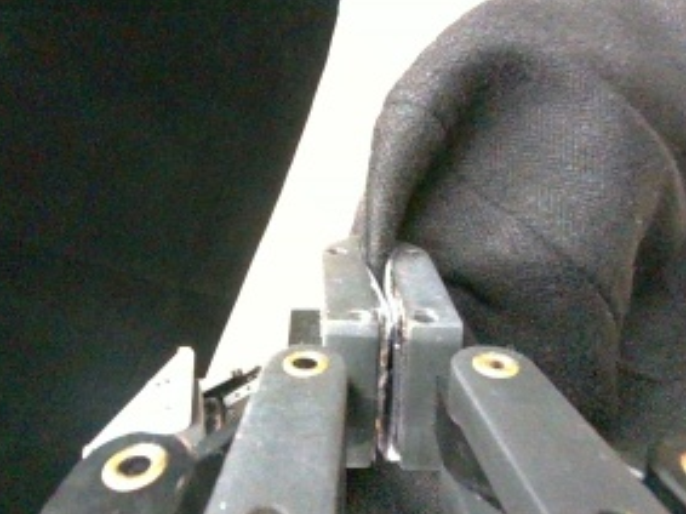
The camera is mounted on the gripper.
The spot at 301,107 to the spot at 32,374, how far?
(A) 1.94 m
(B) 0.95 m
B
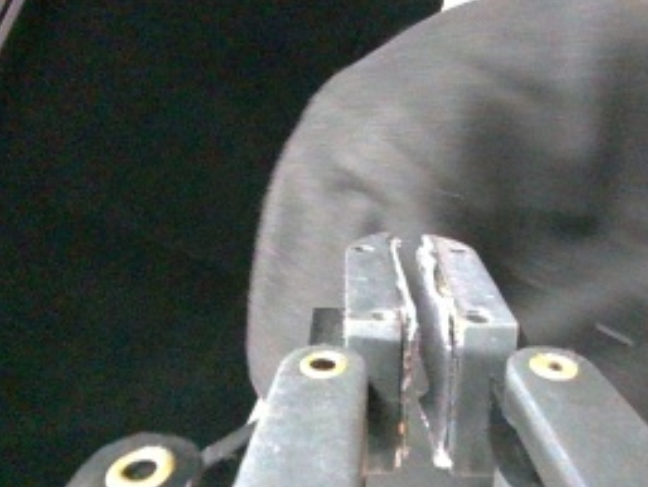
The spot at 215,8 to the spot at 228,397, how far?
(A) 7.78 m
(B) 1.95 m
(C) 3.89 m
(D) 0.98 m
D
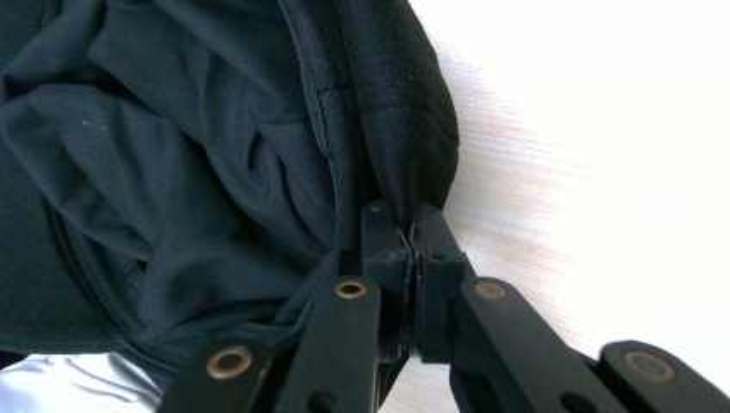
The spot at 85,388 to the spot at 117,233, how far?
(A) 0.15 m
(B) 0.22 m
A
